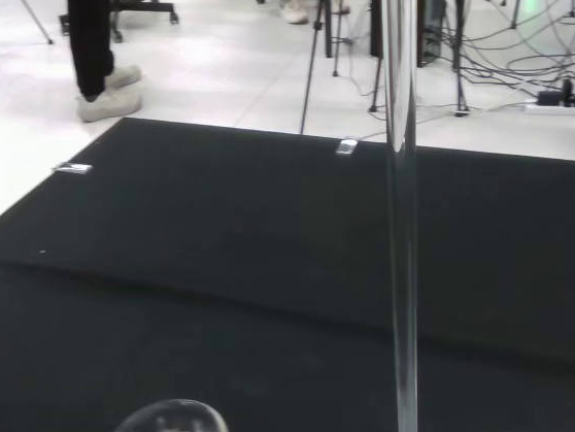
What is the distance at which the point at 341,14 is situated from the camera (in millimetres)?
2990

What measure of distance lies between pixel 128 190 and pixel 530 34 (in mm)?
2873

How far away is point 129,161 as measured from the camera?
83.0 centimetres

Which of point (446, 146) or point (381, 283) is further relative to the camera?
point (446, 146)

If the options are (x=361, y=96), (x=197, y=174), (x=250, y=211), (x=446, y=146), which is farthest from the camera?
(x=361, y=96)

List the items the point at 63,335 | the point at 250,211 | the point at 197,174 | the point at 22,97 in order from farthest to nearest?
the point at 22,97 → the point at 197,174 → the point at 250,211 → the point at 63,335

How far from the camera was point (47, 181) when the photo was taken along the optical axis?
0.802 meters

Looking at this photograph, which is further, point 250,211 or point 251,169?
point 251,169

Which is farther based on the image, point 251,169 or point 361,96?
point 361,96

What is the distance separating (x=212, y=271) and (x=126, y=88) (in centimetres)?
241.5

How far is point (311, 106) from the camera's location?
262.1 centimetres

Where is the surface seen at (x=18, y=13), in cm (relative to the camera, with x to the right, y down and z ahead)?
(-169.1, -127.1, 406.0)

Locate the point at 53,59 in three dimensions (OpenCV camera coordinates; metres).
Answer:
(-1.219, -0.817, 3.357)

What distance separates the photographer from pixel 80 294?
616 millimetres

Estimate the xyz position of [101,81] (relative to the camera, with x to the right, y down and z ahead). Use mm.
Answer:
(-773, -558, 2669)

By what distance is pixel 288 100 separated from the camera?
269.5cm

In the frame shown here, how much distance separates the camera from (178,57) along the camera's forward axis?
320.1 cm

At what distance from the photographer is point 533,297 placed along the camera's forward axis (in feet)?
1.870

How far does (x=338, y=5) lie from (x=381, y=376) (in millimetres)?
2874

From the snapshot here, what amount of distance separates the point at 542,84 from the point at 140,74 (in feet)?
5.883

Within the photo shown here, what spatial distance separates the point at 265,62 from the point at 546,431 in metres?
2.786

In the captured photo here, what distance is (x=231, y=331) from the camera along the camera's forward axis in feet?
1.834

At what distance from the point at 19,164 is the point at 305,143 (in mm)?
1923
